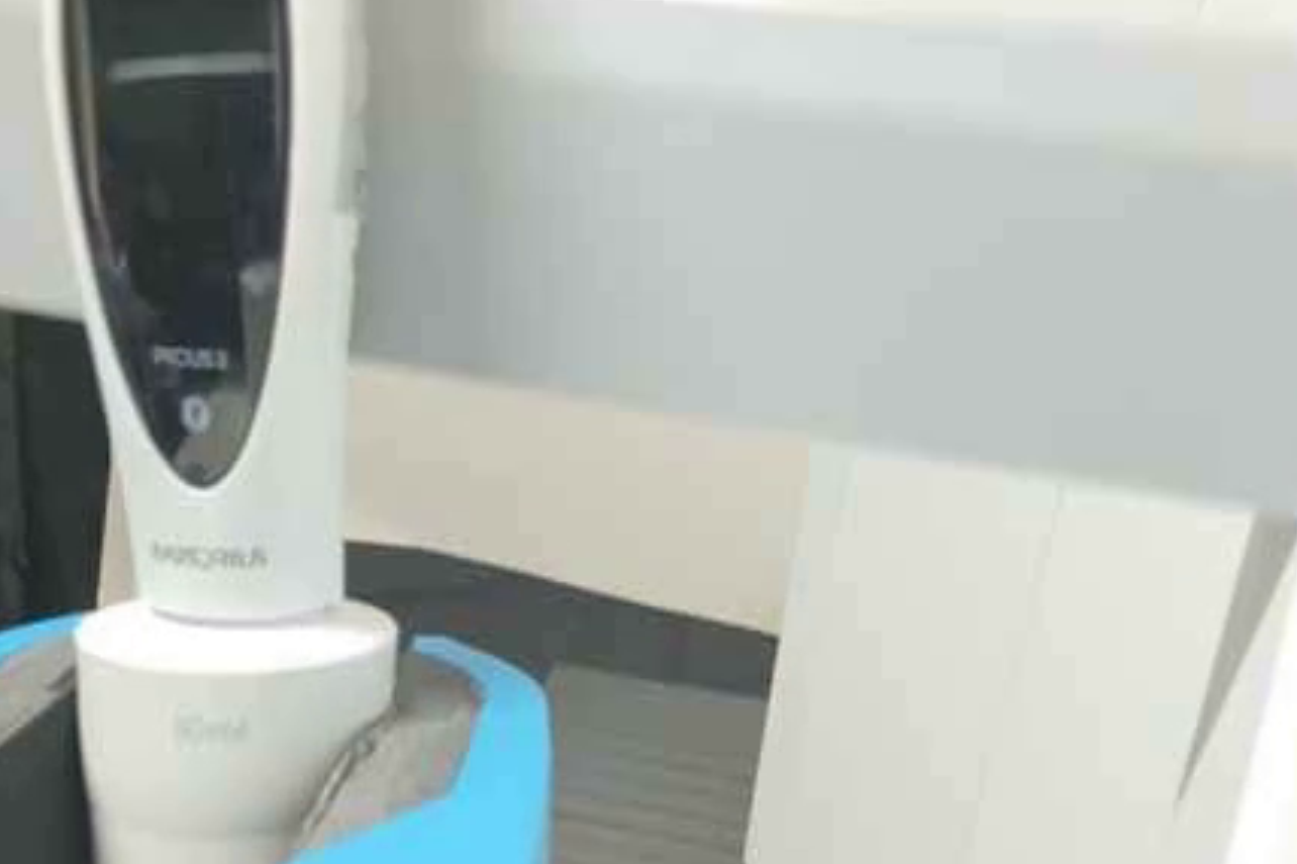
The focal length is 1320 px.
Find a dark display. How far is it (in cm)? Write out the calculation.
Position in the image: (174, 13)
Edges: (86, 206), (283, 206)
Apparent size = 283 − 86 = 197 px
Physical size ≈ 1.6 cm
Distance from the camera = focal length × physical size ÷ apparent size = 1320 × 1.6 ÷ 197 = 10.7 cm
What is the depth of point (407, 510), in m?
1.14
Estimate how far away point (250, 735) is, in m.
0.11
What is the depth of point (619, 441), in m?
1.04
